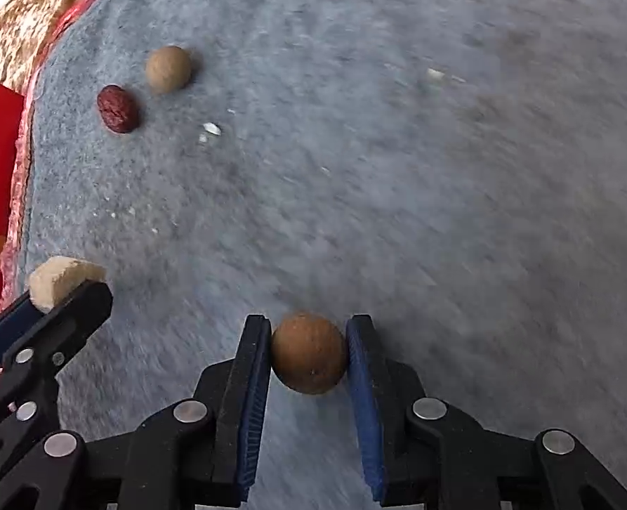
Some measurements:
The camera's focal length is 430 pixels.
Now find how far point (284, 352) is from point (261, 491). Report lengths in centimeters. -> roughly 5.7 centimeters
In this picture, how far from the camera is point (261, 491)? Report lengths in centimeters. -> It's 13.0 centimeters away.
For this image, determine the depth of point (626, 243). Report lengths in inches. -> Roughly 3.8 inches.
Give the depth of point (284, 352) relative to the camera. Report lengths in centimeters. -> Roughly 11.5 centimeters.
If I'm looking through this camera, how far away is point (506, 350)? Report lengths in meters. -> Around 0.106 meters.
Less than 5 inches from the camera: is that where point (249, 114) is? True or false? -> false
